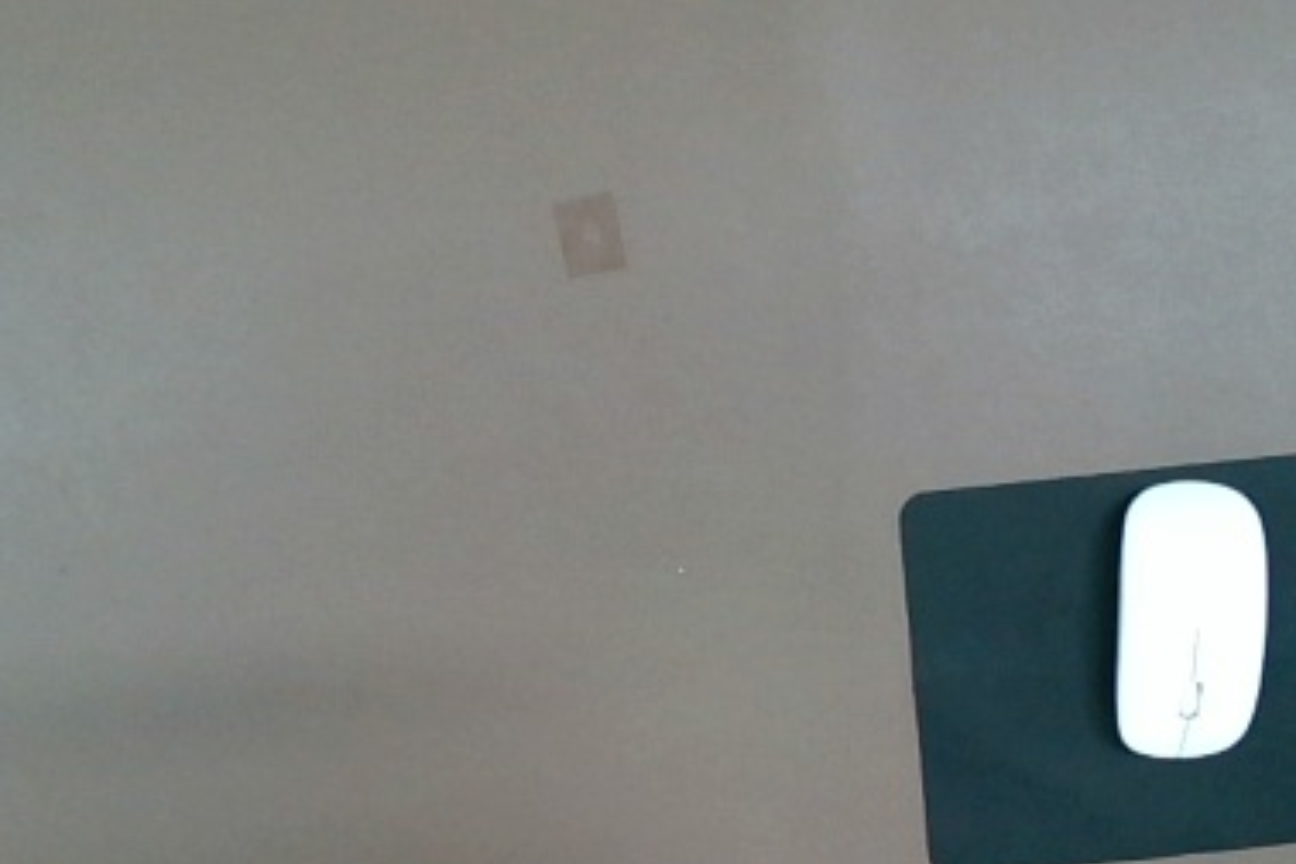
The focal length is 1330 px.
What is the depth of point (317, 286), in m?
0.524
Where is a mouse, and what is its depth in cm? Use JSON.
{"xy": [1198, 550], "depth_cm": 52.4}
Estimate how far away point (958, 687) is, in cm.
54.8
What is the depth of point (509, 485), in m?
0.535
